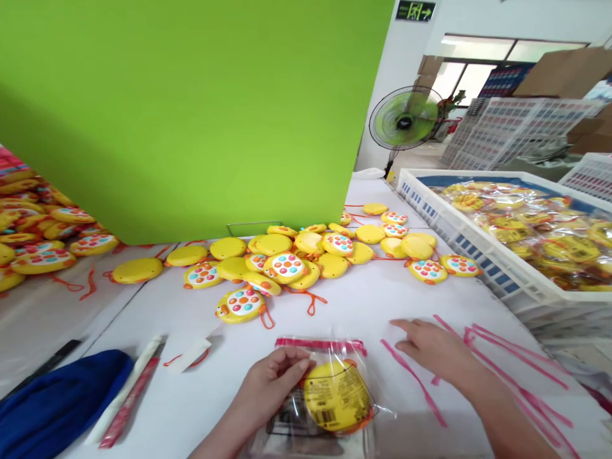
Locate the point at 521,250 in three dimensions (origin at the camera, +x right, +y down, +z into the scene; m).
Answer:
(0.543, 0.071, 0.471)

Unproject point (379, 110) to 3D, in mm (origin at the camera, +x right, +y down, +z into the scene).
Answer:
(516, -1095, 1377)

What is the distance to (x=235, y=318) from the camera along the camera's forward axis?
0.385 m

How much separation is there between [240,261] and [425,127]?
1783mm

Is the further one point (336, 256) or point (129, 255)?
point (129, 255)

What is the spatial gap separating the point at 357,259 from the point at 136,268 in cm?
51.1

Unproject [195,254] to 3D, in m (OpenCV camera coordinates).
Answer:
(-0.271, 0.084, 0.509)

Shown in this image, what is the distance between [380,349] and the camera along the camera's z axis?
0.346m

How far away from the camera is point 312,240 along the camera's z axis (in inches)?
19.84

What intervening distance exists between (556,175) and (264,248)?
2.879 metres

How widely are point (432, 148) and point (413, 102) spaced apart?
425.8 cm

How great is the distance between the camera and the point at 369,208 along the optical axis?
0.746 m

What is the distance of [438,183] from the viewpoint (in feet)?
3.022

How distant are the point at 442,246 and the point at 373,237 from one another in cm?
21.9

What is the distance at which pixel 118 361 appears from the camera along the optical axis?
1.083 feet

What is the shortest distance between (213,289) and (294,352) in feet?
0.794

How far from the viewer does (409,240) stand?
0.518 metres

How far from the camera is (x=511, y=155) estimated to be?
2266 mm

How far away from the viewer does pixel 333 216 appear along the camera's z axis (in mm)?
589
